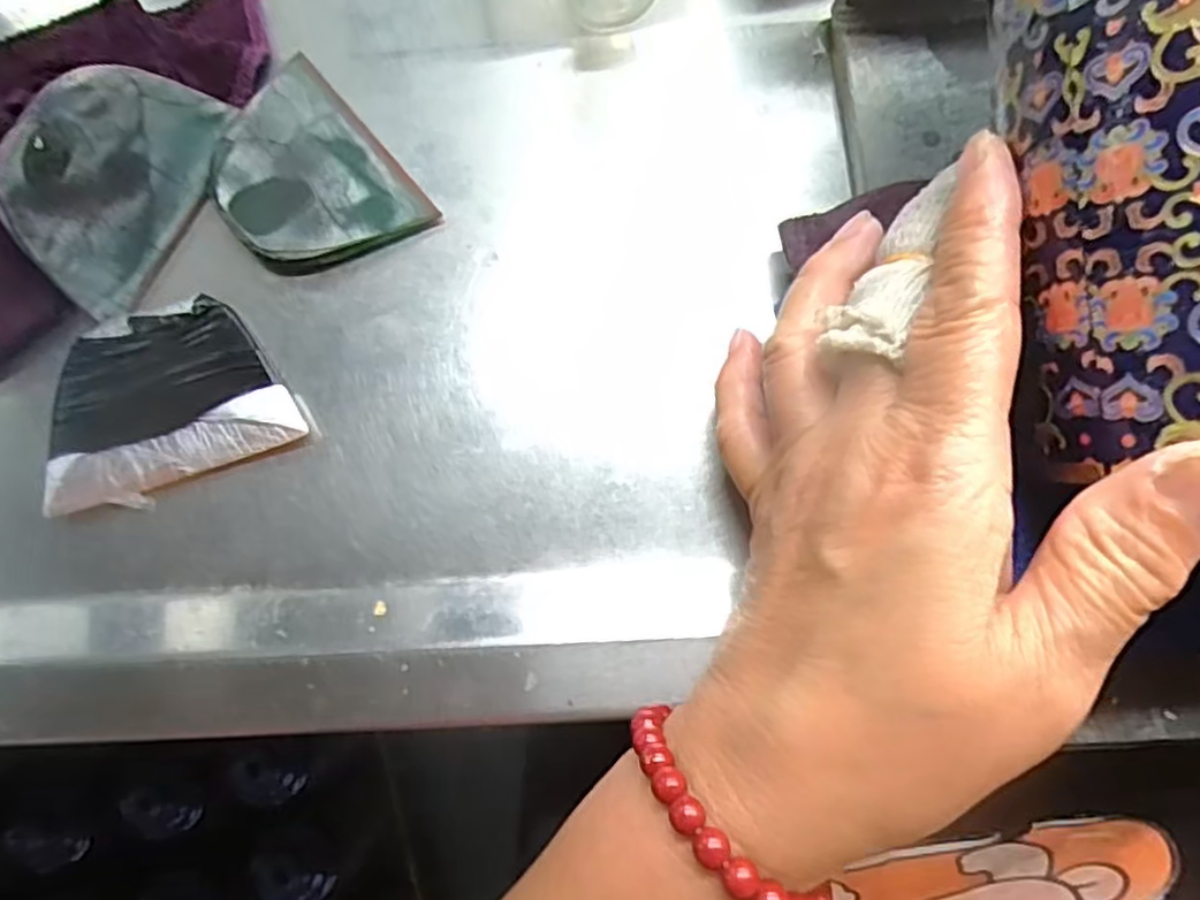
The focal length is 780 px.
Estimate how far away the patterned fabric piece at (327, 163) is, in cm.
27.3
